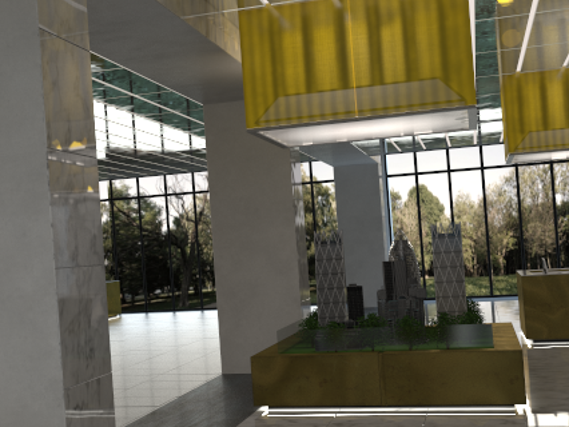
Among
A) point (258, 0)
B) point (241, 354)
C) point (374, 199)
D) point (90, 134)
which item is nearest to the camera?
point (90, 134)

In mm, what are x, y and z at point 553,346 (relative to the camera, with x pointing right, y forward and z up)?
(5398, 26257, -2810)

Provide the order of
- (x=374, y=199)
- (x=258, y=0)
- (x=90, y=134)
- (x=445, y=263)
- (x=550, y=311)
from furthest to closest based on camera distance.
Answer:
(x=374, y=199) > (x=550, y=311) > (x=445, y=263) > (x=258, y=0) > (x=90, y=134)

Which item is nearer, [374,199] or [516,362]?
[516,362]

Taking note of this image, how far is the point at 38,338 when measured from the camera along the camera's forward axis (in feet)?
30.4

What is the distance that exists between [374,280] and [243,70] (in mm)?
28615

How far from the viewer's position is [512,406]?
17.2 metres

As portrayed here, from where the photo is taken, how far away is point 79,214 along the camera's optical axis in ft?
32.7

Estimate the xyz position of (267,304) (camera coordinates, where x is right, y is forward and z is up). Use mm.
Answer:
(-355, 22928, -1783)

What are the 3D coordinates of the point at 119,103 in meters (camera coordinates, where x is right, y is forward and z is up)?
(-3.62, 25.69, 2.49)

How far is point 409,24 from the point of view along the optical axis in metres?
16.8

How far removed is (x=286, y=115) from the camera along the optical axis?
1697cm

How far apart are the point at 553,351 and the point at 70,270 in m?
17.1

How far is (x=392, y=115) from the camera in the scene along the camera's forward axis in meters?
16.8

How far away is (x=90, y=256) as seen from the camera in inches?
401

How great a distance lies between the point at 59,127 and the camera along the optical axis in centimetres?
963

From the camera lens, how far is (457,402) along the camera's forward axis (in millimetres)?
16914

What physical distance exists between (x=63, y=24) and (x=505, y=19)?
11.7 metres

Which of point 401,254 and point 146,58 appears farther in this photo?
point 401,254

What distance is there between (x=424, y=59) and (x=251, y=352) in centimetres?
827

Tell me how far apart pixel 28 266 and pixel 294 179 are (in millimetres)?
14204

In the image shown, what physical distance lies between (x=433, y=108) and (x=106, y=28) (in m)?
4.74

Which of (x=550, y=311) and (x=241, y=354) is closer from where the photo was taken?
(x=241, y=354)
